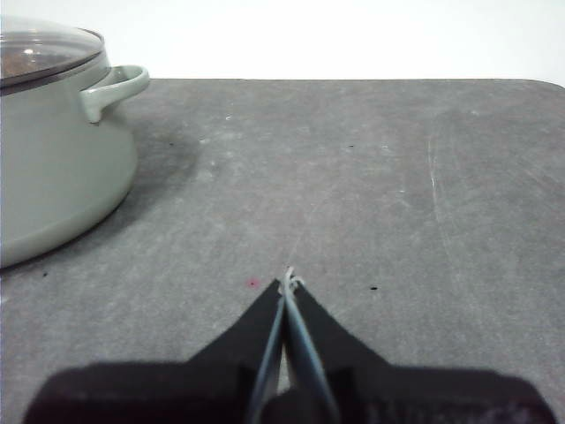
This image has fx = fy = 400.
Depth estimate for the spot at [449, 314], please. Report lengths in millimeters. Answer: Estimated at 267 millimeters.
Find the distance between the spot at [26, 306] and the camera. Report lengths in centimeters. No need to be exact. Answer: I'd say 27 centimeters.
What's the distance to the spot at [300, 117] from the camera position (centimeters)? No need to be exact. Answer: 57 centimeters, roughly.
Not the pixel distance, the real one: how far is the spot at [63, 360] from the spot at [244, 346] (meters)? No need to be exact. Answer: roughly 0.21 meters
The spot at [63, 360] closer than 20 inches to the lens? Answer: yes
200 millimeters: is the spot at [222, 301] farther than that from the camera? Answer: yes
